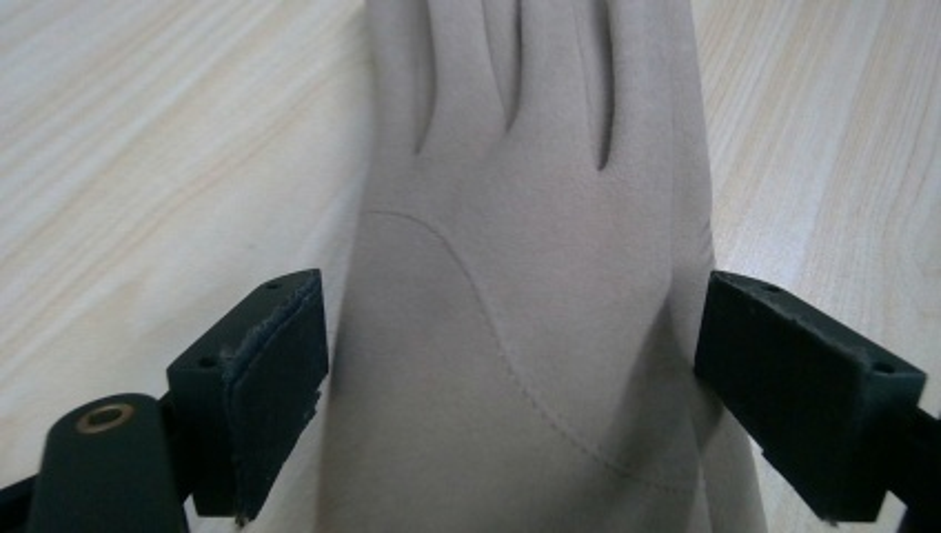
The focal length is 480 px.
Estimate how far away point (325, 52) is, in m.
0.156
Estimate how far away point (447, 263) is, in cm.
11.6
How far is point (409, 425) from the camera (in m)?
0.098
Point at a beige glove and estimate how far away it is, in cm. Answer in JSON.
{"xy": [524, 418], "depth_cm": 9.9}
